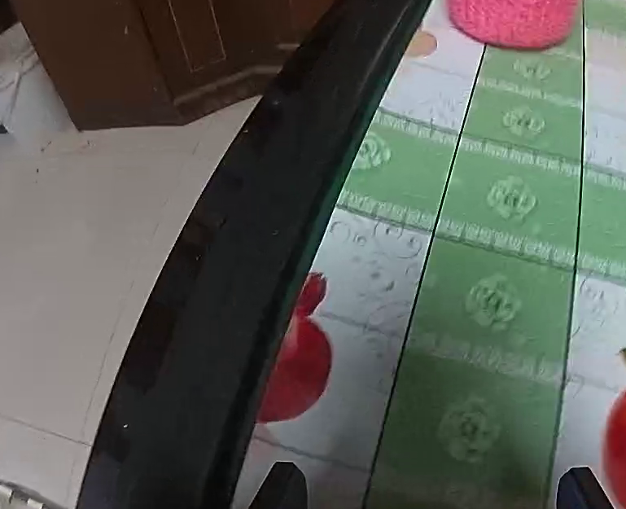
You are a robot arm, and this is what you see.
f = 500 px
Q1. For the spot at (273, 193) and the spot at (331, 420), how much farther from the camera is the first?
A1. 4.9 centimetres

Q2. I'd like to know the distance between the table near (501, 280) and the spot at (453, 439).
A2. 6.5 centimetres

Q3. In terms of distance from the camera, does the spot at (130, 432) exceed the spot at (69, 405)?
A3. no

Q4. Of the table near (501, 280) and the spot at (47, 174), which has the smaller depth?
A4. the table near (501, 280)

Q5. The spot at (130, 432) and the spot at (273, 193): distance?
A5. 10.9 centimetres

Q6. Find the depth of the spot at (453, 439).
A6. 15.1 centimetres

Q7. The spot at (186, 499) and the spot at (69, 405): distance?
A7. 104.0 centimetres

